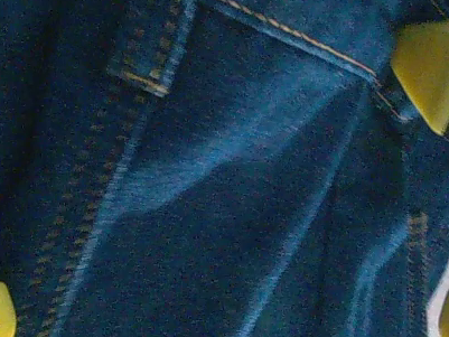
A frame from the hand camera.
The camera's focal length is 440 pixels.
Question: Fingertips: closer than 9.3 cm to the denim?
Answer: Yes

